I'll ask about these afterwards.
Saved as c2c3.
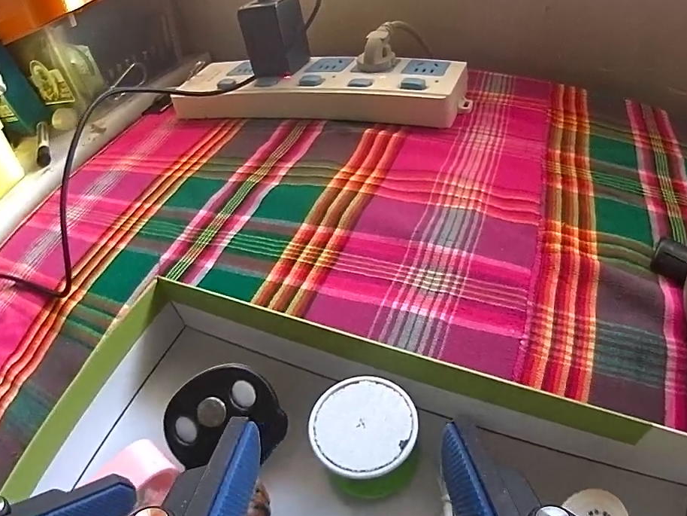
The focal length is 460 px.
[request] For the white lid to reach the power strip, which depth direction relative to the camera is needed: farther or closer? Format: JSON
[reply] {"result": "farther"}
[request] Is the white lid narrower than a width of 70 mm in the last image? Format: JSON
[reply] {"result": true}
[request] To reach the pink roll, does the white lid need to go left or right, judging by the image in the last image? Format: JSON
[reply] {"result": "left"}
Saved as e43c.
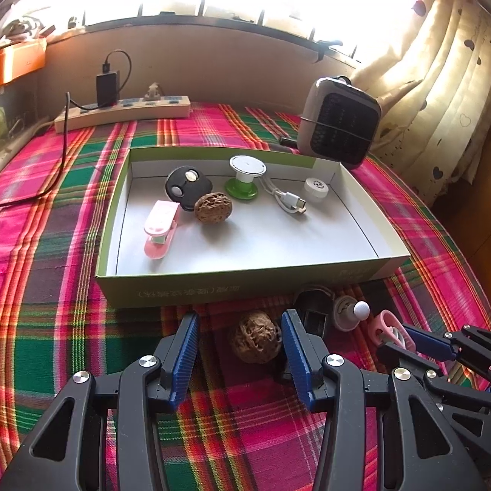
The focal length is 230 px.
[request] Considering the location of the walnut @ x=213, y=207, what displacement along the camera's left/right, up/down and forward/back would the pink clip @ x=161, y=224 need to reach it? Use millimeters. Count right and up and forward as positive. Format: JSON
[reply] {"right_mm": 32, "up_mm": 16, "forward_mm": 25}
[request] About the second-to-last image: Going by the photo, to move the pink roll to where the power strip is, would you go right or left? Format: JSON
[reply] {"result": "right"}
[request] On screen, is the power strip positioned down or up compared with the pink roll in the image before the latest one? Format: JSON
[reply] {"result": "up"}
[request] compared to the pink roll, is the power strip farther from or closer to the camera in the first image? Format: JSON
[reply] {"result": "farther"}
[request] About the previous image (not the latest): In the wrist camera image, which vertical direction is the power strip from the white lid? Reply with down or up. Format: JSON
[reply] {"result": "up"}
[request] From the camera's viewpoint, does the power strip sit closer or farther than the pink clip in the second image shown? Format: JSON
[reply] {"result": "farther"}
